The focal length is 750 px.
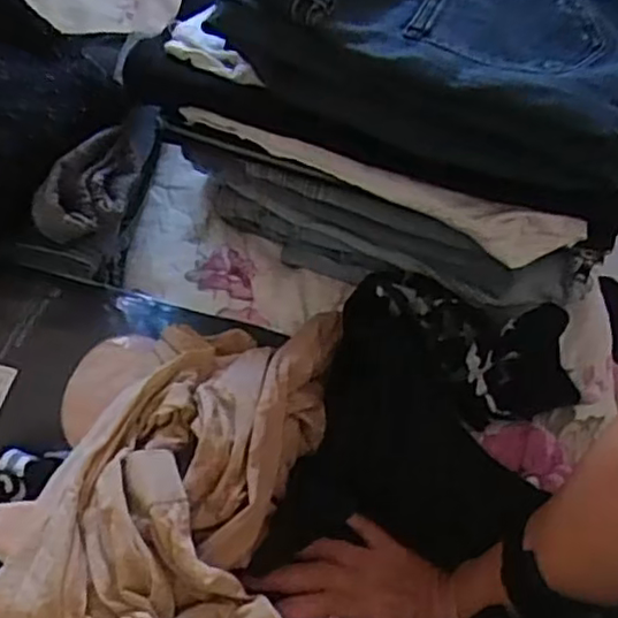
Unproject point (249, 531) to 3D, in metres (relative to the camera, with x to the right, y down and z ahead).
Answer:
(-0.036, 0.134, 0.464)

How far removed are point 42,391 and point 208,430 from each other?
0.162m

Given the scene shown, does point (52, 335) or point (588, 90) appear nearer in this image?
point (588, 90)

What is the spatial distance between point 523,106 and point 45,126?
349mm

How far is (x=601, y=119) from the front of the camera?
0.453m

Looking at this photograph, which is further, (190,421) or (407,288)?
(407,288)

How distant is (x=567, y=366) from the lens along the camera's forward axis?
0.609m

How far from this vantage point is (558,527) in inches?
17.36

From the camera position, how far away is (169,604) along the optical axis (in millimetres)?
435

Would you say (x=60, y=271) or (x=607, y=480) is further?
(x=60, y=271)

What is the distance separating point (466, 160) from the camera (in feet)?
1.619

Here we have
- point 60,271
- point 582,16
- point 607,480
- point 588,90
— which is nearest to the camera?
point 607,480

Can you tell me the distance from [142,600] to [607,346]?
0.410 meters

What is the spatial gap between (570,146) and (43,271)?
1.365 ft

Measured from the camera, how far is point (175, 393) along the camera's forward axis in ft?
1.599

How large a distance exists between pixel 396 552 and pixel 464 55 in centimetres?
34.6

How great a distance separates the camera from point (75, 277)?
0.605m

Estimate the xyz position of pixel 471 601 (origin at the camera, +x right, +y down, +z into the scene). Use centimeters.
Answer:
(10.9, 19.5, 51.1)

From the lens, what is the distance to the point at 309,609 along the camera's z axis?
484 millimetres

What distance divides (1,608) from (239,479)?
0.150 metres

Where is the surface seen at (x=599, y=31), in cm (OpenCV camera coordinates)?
(20.4, -19.5, 51.1)

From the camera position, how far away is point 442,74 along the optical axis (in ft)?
1.558

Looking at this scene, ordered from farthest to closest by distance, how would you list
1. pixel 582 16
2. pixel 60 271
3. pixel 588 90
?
pixel 60 271
pixel 582 16
pixel 588 90
